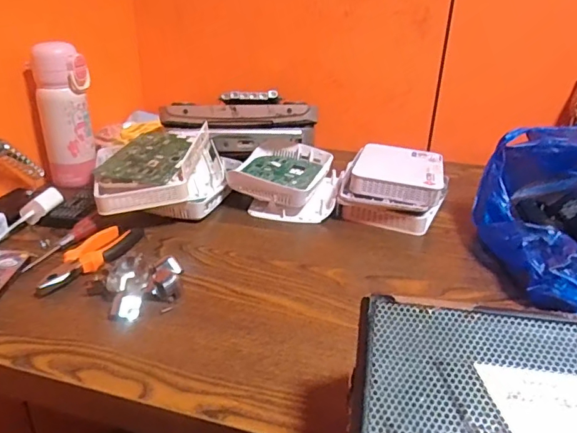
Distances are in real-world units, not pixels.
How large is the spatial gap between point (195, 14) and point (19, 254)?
1.920 ft

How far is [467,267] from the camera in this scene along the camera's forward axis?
1.947ft

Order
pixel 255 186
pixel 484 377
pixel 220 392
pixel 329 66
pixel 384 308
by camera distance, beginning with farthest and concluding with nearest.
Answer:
1. pixel 329 66
2. pixel 255 186
3. pixel 220 392
4. pixel 384 308
5. pixel 484 377

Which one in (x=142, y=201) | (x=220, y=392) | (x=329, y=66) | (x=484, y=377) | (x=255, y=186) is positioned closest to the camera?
(x=484, y=377)

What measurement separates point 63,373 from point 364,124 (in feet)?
2.259

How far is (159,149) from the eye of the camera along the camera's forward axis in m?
0.698

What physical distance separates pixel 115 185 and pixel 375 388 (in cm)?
45.8

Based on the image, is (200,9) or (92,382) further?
(200,9)

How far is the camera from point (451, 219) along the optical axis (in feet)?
2.287

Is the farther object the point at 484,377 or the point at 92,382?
the point at 92,382

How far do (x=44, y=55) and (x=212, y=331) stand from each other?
471mm

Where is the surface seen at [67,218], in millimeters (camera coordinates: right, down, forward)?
(-293, 3, 633)

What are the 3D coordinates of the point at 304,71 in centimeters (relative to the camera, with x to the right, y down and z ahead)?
(3.0, -27.1, 90.6)

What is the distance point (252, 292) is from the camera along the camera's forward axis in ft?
1.734

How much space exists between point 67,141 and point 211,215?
0.820 ft

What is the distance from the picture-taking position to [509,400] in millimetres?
286

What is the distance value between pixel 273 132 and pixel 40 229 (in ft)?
1.227

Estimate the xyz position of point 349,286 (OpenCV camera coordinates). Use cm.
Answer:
(6.8, 7.8, 54.6)

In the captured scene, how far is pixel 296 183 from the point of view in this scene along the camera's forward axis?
72.2cm

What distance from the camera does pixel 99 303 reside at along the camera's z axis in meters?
0.495

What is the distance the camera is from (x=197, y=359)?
17.02 inches

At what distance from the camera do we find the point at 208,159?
769 millimetres

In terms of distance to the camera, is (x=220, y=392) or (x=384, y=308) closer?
(x=384, y=308)
